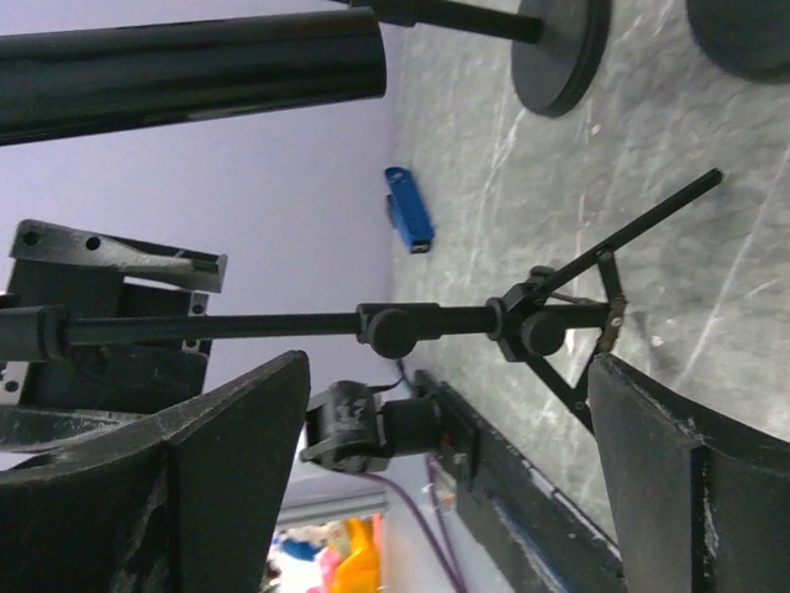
The side-to-side move that centers the gripper on the tripod stand at pixel [33, 334] is 158 mm to the left.
Along the gripper's pointing direction, the tripod stand at pixel [33, 334] lies ahead of the fingertips by 34 mm.
